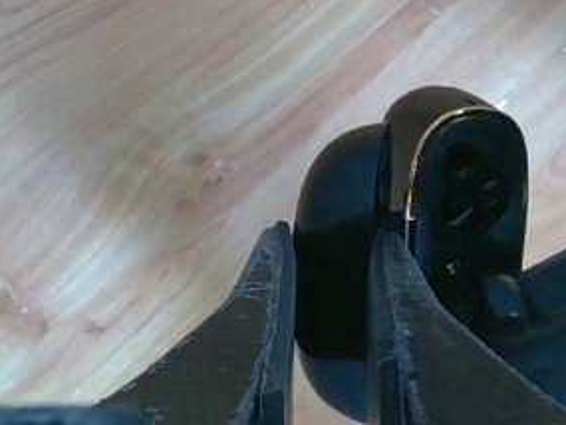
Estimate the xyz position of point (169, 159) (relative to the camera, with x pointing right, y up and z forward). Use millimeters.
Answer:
(-43, 21, 332)

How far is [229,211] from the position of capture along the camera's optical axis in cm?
34.3

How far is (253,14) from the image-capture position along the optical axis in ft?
1.056

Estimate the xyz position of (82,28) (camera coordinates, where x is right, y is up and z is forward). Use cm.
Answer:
(-7.2, 6.7, 31.2)

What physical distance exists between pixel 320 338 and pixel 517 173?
0.143 feet

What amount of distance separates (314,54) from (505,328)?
206 millimetres

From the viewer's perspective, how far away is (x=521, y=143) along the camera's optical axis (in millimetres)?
145

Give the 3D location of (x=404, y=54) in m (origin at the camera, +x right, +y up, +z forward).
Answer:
(0.049, 0.063, 0.338)

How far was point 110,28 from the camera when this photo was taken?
0.314 m

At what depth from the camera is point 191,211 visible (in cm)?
34.0

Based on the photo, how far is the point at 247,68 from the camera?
328 millimetres

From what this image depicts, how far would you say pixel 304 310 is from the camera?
138 mm

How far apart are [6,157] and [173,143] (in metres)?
0.060

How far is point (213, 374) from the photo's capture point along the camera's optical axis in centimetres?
8.8

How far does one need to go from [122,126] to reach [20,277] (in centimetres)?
6.9

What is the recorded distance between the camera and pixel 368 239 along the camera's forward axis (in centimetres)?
13.3
